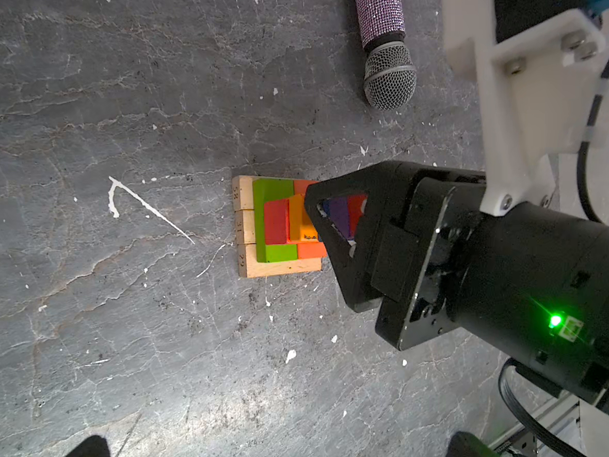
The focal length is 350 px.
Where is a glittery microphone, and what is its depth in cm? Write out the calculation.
Location: (389, 69)
Edges: (361, 38), (404, 34)
Size in pixels = sqrt((404 - 361)**2 + (38 - 34)**2) = 43 px
Physical size ~ 3.9 cm
Depth = focal length * physical size / size in pixels = 350 * 3.9 / 43 = 31.7 cm
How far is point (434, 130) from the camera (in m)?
0.428
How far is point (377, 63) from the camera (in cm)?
32.8
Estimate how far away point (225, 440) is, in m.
0.275
